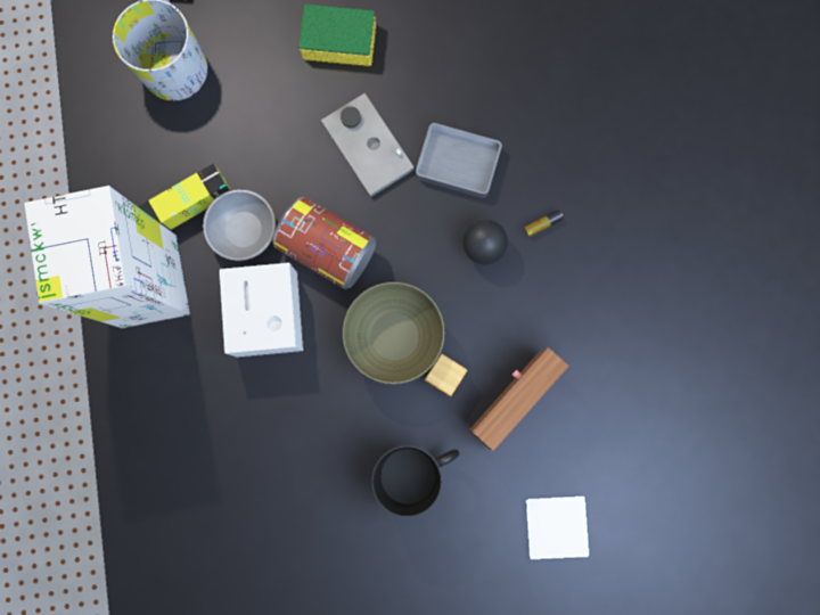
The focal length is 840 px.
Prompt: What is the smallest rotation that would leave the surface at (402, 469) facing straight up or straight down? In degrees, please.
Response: 0

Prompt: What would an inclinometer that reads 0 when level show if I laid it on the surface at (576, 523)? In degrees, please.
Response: 0

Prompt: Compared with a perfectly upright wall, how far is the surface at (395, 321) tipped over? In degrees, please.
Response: 90

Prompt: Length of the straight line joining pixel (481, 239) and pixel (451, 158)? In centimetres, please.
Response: 13.5

